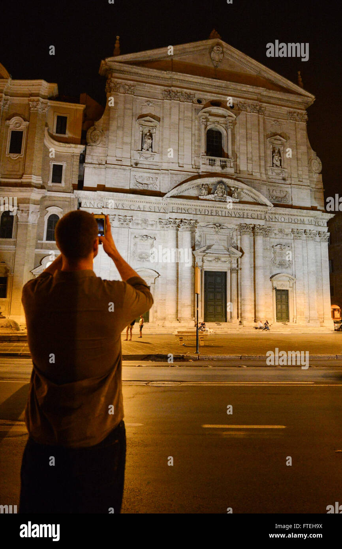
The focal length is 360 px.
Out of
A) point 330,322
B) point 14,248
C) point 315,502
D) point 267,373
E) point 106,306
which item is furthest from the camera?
point 330,322

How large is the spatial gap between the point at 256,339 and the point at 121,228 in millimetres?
13205

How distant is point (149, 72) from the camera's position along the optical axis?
98.3 feet

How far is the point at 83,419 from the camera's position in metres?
1.78

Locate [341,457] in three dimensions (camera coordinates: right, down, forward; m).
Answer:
(1.85, 1.98, 3.93)

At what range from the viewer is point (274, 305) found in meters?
30.5

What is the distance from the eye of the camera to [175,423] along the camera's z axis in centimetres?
511

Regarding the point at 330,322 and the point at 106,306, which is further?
the point at 330,322

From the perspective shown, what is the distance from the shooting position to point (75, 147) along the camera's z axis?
93.7ft

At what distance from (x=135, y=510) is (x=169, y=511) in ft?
0.88

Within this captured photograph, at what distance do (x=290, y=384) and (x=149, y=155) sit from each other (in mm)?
25112

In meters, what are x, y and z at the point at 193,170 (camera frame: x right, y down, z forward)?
(1.88, -8.60, 30.14)

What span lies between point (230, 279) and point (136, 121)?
1515 cm

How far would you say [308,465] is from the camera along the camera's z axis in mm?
3746

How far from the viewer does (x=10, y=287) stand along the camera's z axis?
1004 inches

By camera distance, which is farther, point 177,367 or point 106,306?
point 177,367

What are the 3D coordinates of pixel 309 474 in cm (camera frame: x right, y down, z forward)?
(135, 195, 353)

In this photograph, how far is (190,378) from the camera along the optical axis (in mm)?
8977

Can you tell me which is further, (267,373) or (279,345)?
(279,345)

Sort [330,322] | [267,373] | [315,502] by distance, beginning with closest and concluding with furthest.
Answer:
[315,502]
[267,373]
[330,322]

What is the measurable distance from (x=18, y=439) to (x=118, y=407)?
3.23m

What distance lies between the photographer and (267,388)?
768 centimetres

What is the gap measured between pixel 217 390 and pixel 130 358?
6124 millimetres
